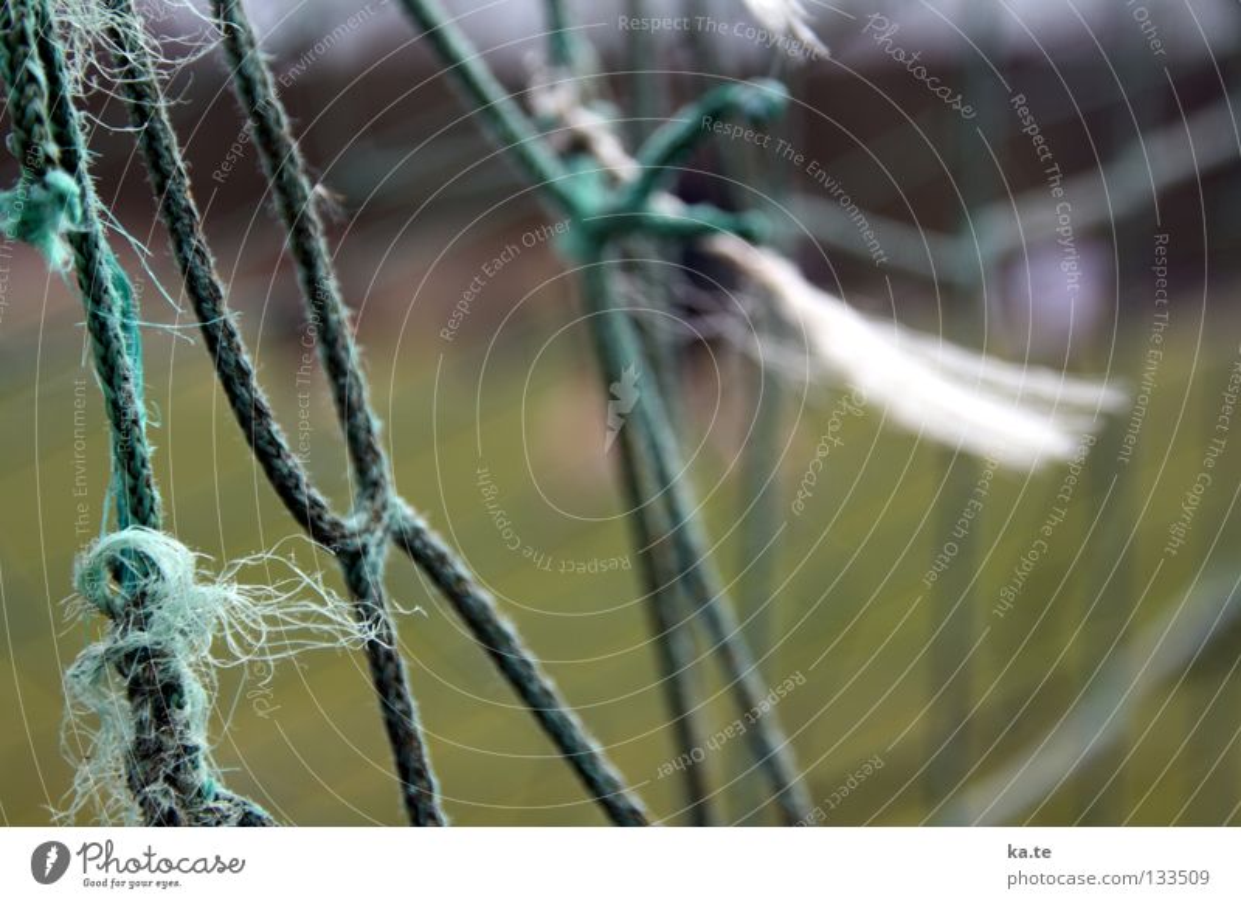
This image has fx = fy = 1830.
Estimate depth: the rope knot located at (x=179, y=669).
23 cm.
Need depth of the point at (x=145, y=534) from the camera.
22 cm.
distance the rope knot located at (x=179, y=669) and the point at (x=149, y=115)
7 cm.
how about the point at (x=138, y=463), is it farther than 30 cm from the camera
Nope.
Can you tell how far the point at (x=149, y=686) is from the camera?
23 cm.
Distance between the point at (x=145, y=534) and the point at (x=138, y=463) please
1 cm.
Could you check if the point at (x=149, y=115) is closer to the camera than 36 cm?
Yep.
